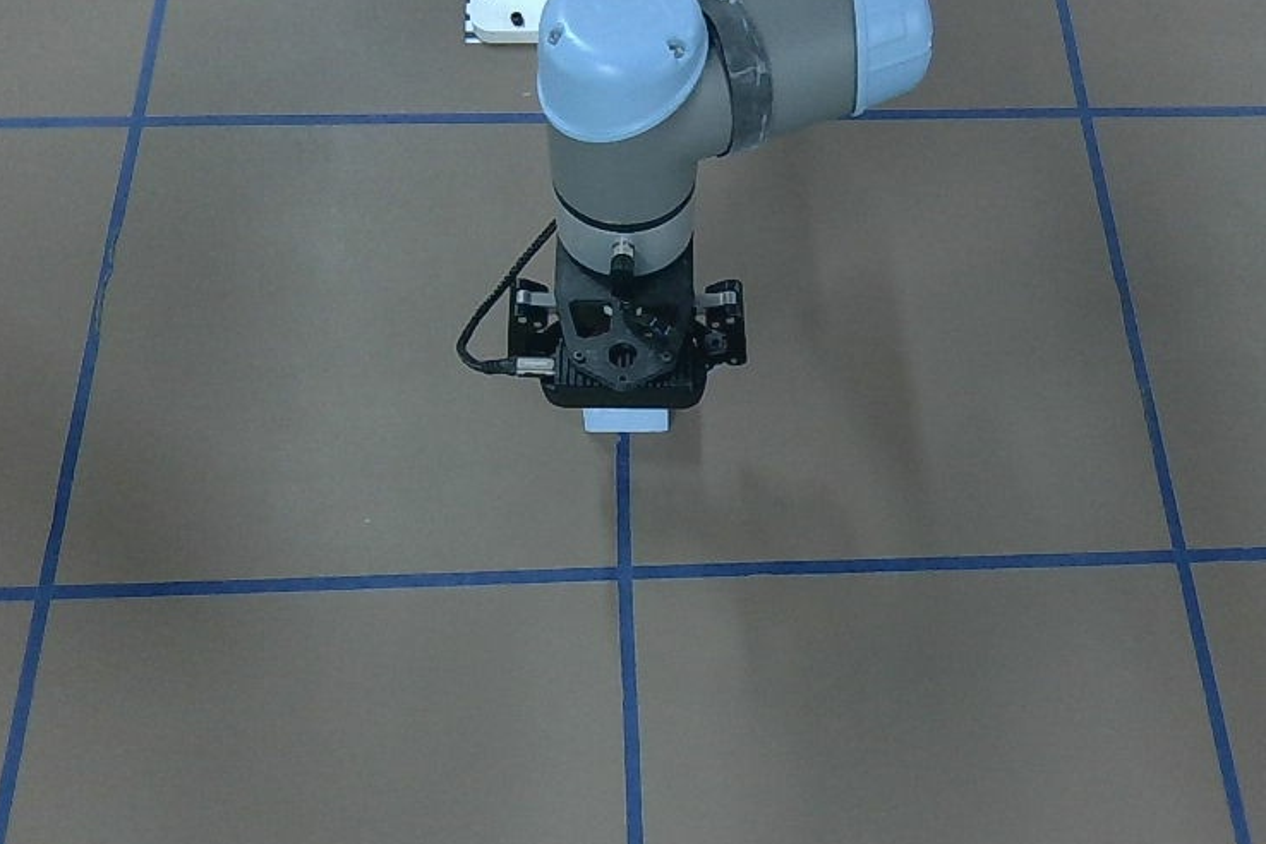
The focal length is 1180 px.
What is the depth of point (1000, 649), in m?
0.825
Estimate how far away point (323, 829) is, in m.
0.757
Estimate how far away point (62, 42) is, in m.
1.005
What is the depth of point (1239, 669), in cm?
82.6
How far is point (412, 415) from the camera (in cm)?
87.8
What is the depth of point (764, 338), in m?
0.920
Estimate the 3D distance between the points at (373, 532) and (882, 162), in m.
0.512
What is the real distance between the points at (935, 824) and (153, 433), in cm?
61.4
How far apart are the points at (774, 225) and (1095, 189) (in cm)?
27.5
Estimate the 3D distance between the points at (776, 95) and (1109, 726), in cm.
50.0
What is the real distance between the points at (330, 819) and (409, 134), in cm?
54.1
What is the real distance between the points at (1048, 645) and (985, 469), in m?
0.137
